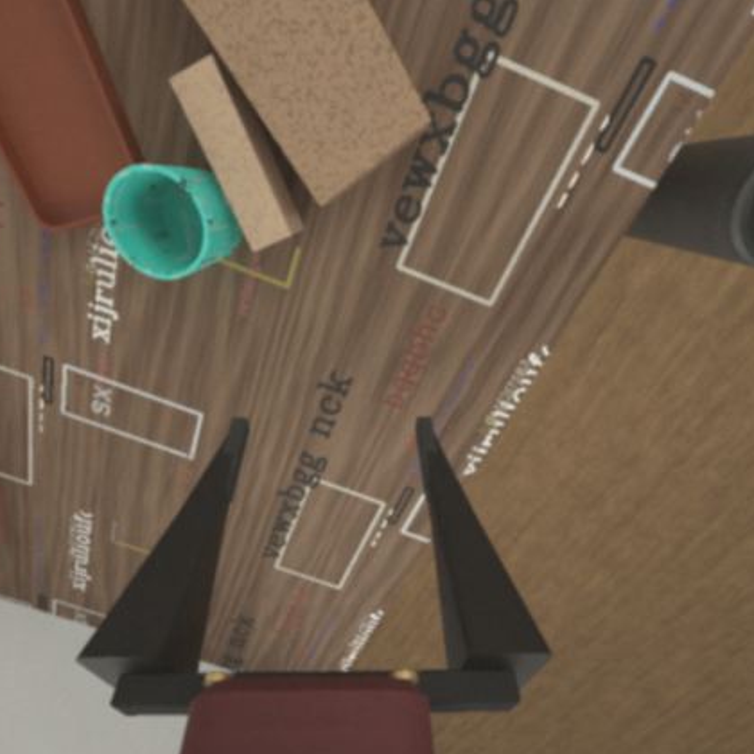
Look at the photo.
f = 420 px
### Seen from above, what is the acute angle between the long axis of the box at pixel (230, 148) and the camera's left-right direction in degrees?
69°

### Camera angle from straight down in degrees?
25°

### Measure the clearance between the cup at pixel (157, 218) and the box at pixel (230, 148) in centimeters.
0.7 cm

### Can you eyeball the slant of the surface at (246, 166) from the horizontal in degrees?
1°

